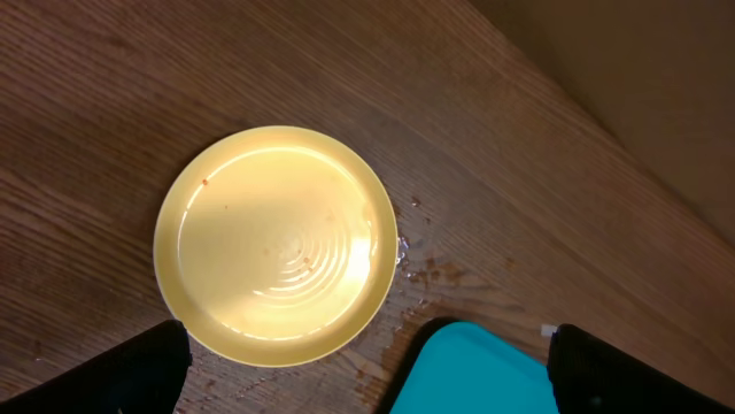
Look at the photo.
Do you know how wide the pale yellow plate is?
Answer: 0.188 m.
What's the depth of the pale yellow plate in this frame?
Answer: 0.308 m.
